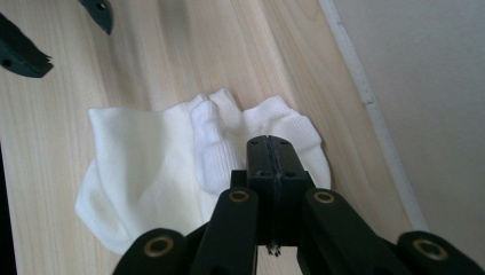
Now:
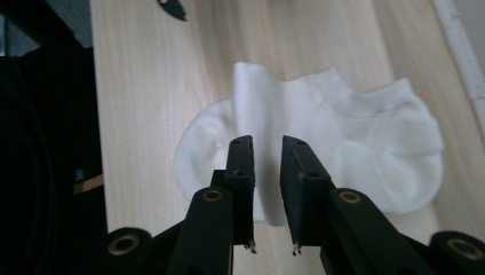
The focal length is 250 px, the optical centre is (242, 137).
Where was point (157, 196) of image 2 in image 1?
[67, 239]
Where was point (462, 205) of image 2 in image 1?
[364, 211]
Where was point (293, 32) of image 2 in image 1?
[190, 54]
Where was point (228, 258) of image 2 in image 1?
on the gripper
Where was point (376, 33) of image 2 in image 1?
[271, 46]
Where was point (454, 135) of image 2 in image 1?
[352, 141]
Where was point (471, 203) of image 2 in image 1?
[372, 208]
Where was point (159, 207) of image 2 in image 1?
[70, 251]
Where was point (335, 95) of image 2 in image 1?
[235, 114]
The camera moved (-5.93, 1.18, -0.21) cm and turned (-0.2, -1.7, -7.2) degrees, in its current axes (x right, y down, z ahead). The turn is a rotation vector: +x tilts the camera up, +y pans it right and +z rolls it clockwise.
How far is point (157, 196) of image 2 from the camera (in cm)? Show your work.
In image 1: (67, 239)
Lens distortion: small
With the camera's turn undone = (67, 239) rotated by (0.2, 1.7, 7.2) degrees = (67, 214)
Shift in x = 67 - 157 = -90 px
Pixels from centre = 67 - 242 = -175 px
Depth = (focal length × move right - pixels from centre × move ahead) / shift = (250 × (-5.93) - (-175) × (-0.21)) / (-90) = (-1482.5 - 36.75) / (-90) = -1519.25 / (-90) = 16.9 cm
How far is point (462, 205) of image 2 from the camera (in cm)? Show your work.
In image 1: (364, 211)
Lens distortion: small
With the camera's turn undone = (364, 211) rotated by (0.2, 1.7, 7.2) degrees = (363, 226)
Shift in x = 363 - 462 = -99 px
Pixels from centre = 363 - 242 = 121 px
Depth = (focal length × move right - pixels from centre × move ahead) / shift = (250 × (-5.93) - 121 × (-0.21)) / (-99) = (-1482.5 - (-25.41)) / (-99) = -1457.09 / (-99) = 14.7 cm
